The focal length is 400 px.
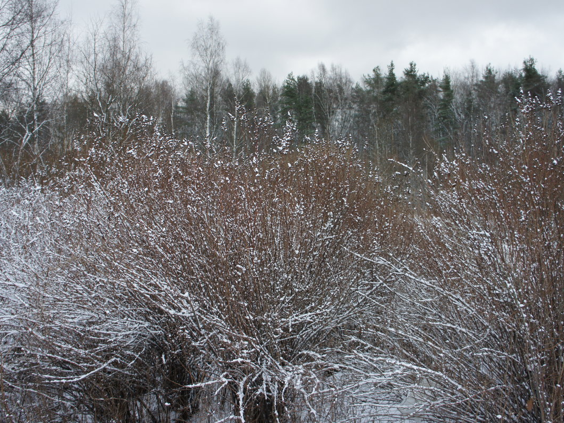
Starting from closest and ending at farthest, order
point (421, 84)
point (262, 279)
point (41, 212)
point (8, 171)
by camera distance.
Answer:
point (262, 279) → point (41, 212) → point (8, 171) → point (421, 84)

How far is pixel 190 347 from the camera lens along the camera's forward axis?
132 inches

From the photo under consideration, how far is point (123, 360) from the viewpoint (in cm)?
359

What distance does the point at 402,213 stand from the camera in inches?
209

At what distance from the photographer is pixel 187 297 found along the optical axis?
2641 mm

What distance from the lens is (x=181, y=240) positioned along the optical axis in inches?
130

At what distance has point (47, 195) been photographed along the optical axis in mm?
6171

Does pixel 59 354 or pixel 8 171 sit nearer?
pixel 59 354

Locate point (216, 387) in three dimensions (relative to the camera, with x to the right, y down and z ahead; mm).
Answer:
(-554, 1489, 3421)

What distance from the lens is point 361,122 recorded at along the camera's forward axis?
23.1 meters

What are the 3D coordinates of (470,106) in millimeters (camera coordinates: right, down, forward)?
(11289, -6309, 23718)

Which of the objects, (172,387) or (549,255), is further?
(172,387)

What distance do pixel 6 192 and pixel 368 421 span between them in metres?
7.44

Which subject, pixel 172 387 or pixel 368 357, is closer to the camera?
pixel 368 357

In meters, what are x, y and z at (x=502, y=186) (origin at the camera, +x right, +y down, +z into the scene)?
(1.77, -0.20, 3.17)

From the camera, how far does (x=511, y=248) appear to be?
9.30 ft

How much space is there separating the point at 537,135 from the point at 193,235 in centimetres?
310

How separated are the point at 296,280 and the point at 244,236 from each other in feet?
2.08

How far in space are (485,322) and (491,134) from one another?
2759mm

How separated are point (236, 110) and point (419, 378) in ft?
10.7

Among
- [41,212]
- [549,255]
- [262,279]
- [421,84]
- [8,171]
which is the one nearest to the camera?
[549,255]

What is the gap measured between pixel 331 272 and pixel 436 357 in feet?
4.04

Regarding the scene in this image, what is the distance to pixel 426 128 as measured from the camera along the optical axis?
2109cm
